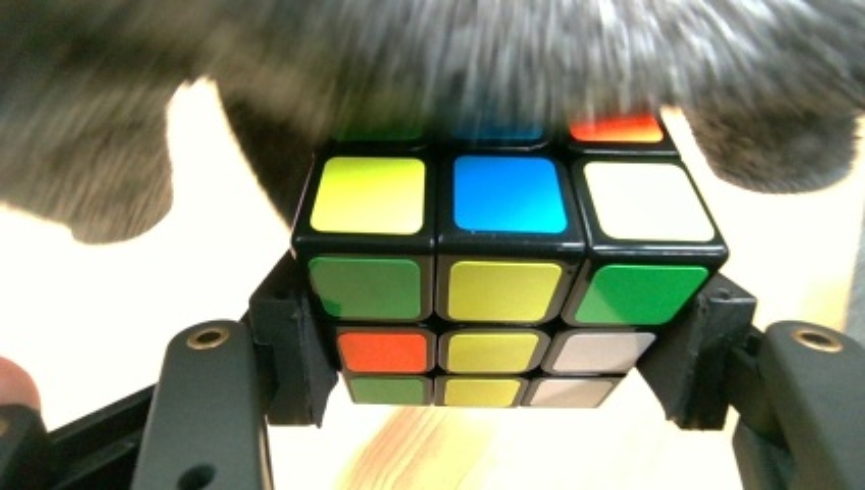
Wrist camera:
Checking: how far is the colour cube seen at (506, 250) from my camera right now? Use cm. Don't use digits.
Seven centimetres
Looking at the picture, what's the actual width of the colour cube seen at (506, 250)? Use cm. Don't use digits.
Six centimetres
